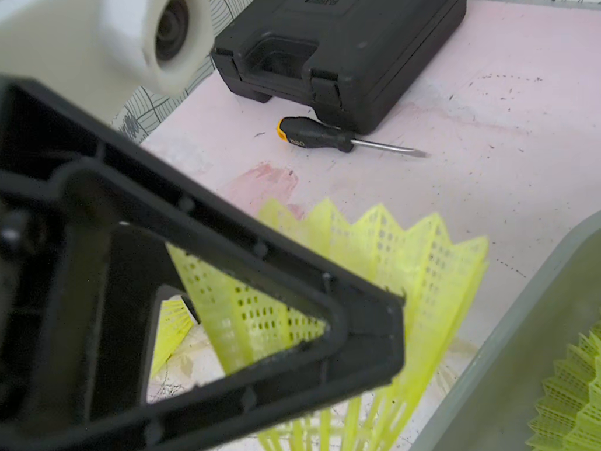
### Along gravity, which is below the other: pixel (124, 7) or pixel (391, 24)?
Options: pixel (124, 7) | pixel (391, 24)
pixel (391, 24)

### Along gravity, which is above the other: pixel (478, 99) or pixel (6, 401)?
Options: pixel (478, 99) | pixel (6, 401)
pixel (6, 401)

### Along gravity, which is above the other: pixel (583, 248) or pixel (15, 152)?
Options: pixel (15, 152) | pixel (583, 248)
pixel (15, 152)

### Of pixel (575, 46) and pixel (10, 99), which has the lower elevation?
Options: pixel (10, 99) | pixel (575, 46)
pixel (575, 46)

